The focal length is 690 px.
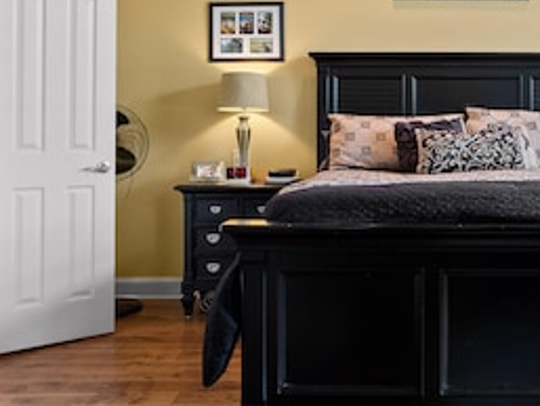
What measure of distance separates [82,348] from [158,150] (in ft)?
4.87

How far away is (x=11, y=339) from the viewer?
12.8 feet

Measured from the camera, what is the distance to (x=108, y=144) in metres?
4.14

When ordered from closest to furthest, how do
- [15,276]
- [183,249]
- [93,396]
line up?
1. [93,396]
2. [15,276]
3. [183,249]

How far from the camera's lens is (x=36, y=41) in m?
3.87

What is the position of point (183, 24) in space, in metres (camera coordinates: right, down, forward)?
(-0.57, -1.23, 4.80)

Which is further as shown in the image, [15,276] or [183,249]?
[183,249]

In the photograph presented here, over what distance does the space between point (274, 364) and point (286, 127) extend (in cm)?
265

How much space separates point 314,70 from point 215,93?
69 cm

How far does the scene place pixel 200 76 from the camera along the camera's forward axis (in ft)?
15.8

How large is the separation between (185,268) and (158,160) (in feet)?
2.80

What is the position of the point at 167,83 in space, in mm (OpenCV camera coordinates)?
(-682, -827, 4856)

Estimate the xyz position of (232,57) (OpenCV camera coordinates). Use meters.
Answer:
(-0.24, -0.99, 4.74)

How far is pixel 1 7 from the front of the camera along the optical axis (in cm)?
375

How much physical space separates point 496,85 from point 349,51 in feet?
3.26

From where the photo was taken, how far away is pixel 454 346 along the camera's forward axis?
2195 millimetres

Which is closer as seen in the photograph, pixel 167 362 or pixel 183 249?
pixel 167 362

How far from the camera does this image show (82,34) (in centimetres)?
398

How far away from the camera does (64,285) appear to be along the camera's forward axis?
4049 millimetres

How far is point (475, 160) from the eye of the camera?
361 cm

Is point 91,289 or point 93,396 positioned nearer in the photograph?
point 93,396

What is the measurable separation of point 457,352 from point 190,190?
8.20 ft

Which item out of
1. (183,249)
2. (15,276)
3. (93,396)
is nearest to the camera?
(93,396)
